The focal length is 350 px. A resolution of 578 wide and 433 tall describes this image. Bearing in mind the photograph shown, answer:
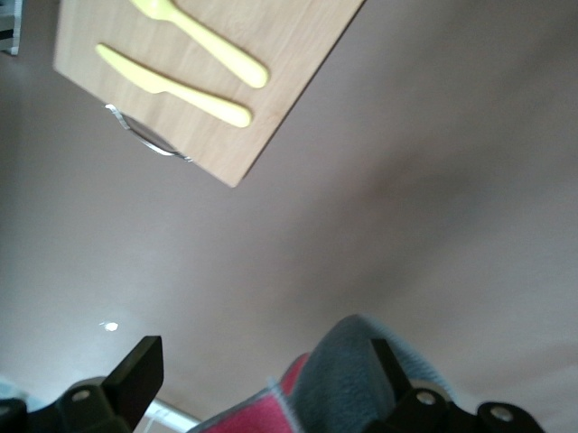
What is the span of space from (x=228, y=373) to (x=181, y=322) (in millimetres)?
166

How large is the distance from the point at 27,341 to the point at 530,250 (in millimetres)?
1076

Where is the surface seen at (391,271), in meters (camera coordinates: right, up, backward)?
(0.133, -0.070, -0.462)

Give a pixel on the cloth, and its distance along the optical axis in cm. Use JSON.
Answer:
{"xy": [348, 383], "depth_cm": 17.5}

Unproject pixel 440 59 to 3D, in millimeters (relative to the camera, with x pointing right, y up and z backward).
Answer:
(132, 140, -307)

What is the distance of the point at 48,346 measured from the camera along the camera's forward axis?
853mm

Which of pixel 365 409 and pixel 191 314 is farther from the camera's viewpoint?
pixel 191 314

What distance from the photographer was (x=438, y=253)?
431mm

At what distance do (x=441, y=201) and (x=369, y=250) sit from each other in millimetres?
108

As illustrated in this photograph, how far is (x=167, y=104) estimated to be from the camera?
37.9cm

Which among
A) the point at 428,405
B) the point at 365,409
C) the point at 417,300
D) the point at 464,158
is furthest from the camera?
the point at 417,300

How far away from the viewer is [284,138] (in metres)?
0.386

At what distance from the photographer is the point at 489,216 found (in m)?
0.386

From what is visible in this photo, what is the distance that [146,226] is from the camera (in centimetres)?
51.8

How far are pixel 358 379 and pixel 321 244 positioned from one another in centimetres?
29.1

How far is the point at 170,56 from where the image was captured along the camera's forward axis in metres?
0.348

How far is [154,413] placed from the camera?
3.159 feet

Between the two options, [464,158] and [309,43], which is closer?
[309,43]
